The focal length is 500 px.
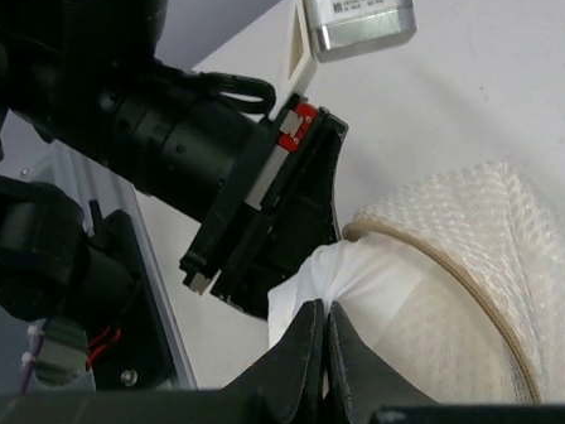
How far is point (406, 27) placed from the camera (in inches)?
7.53

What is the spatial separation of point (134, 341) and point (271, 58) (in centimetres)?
32.4

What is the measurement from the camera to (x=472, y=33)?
436 mm

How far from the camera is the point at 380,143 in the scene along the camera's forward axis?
42.3cm

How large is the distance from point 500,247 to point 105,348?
1.210 feet

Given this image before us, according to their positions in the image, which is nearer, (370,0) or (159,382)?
(370,0)

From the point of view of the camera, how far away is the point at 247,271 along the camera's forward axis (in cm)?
23.8

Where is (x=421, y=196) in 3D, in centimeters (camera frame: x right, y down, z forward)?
(5.4, -0.6, 19.0)

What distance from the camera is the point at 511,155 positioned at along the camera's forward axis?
35.8 cm

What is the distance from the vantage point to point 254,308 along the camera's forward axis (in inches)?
9.44

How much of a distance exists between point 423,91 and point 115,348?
0.348 metres

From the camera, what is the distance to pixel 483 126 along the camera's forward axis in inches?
15.05

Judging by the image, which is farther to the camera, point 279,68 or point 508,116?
point 279,68

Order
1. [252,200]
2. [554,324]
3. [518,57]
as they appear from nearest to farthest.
[554,324] → [252,200] → [518,57]

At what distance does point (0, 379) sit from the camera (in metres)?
0.494

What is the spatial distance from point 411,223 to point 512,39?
315mm

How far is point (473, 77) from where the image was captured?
1.348 feet

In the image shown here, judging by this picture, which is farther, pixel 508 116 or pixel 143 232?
pixel 143 232

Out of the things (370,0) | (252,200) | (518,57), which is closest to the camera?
(370,0)

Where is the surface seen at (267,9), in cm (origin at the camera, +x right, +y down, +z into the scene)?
(-1.7, -25.3, 64.1)

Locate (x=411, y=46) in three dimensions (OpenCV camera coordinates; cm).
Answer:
(12.1, -15.5, 46.2)

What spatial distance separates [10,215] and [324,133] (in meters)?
0.250

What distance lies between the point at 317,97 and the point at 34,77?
11.95 inches
